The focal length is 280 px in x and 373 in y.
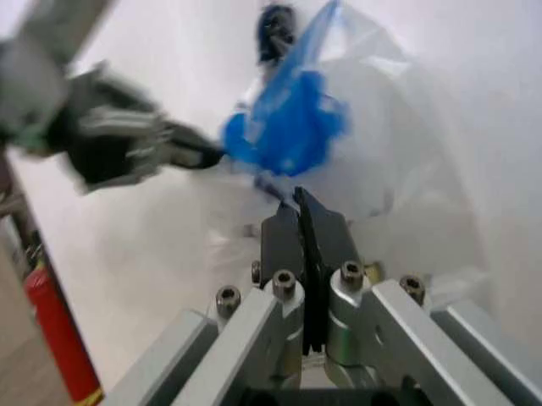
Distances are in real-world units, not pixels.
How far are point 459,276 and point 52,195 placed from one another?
871 millimetres

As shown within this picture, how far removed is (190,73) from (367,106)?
27.8cm

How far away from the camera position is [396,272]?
0.34m

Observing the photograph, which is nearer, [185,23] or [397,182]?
[397,182]

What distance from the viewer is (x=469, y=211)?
0.33 metres

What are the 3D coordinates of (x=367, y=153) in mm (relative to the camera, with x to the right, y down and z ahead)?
(116, -44, 321)

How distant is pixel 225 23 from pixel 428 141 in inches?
11.72

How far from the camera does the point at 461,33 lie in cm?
29.3

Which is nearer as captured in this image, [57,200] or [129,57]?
[129,57]

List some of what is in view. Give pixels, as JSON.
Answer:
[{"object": "blue tape", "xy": [288, 127]}]

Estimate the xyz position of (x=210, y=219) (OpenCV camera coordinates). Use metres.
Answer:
(-0.104, 0.021, 0.496)

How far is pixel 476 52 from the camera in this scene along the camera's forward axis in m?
0.29

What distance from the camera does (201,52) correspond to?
42.3cm

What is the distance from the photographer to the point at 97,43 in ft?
1.64

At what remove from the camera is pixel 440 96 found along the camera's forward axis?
1.030 ft

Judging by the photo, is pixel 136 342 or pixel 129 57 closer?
pixel 129 57

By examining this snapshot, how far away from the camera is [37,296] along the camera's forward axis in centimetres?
80.6

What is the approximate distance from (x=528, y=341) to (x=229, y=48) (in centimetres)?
48.7
